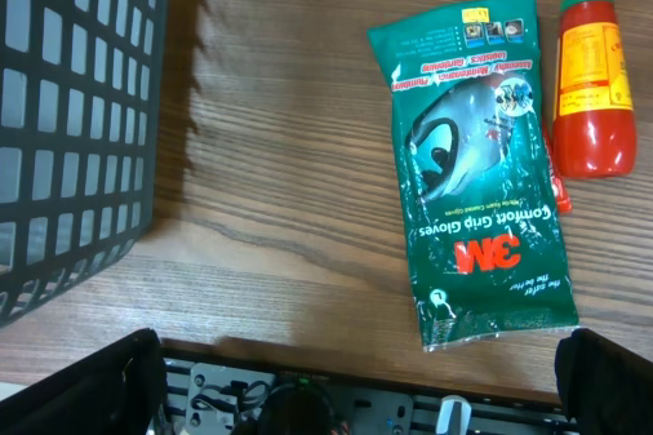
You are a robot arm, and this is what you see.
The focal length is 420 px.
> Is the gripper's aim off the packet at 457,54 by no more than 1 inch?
no
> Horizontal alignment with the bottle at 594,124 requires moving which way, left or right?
right
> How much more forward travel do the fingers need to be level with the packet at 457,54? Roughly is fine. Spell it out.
eleven inches
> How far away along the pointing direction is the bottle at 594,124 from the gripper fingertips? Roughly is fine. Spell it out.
ten inches
